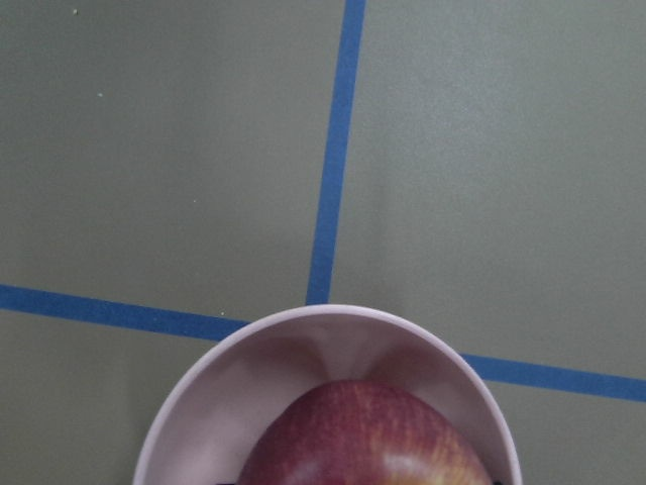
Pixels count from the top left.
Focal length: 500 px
1. For this image, determine the depth of the surface at (95, 266). I need it in centimeters. Just the number.
20.9
2. So how far away from us is the surface at (463, 303) in this picture? I need it in centimeters. Just the number.
22.5
3. At what distance from the camera does the surface at (427, 296) appear? I need it in centimeters. Just the number.
22.3
4. Q: distance between the surface at (95, 266) and the surface at (427, 296)? I need it in centimeters. Just the number.
14.5
